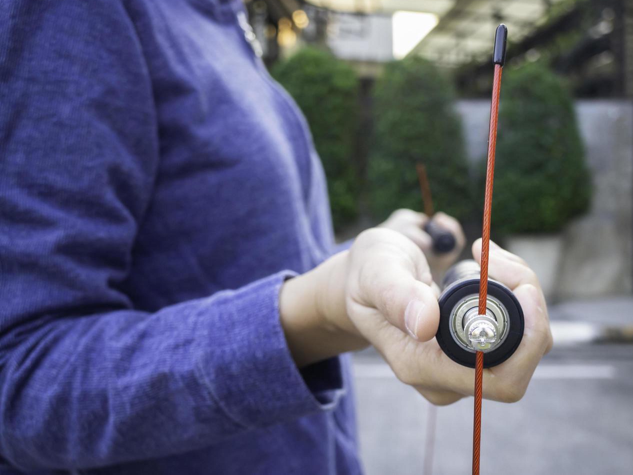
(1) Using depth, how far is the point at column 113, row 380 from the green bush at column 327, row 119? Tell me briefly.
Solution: About 4.201 meters, straight-line.
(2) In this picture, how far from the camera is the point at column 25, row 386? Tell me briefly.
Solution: It's 0.619 meters away.
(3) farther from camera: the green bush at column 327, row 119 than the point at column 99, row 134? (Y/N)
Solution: Y
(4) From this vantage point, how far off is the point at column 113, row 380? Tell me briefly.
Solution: Close to 0.619 meters.
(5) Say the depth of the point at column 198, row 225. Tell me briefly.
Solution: Close to 0.749 meters.
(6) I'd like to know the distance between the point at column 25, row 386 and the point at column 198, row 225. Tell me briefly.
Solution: I get 0.215 meters.
